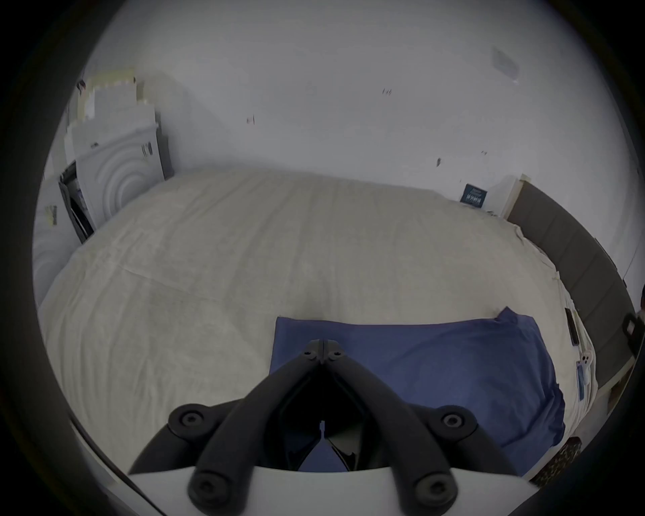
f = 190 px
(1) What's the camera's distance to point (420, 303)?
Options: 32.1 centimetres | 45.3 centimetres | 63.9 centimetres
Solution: 32.1 centimetres
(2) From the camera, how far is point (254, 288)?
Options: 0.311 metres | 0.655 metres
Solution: 0.311 metres
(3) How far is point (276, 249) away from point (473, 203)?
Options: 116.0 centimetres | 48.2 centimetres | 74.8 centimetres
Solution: 116.0 centimetres
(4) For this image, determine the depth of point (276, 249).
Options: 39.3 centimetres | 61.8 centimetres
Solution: 39.3 centimetres
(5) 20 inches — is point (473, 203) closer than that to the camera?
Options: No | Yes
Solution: No
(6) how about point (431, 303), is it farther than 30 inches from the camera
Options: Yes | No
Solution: No
